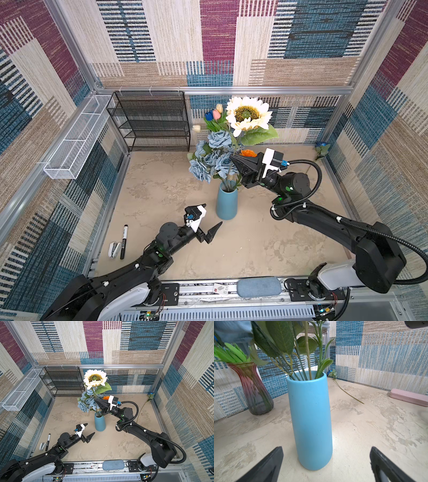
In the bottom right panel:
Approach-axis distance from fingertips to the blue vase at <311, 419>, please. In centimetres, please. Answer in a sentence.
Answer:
Counting only the direction the gripper points, the blue vase at <311, 419> is ahead of the jaw tips by 7.1 centimetres.
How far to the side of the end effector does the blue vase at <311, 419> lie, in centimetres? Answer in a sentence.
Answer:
The sideways correction needed to align the end effector with the blue vase at <311, 419> is 2.3 centimetres left.
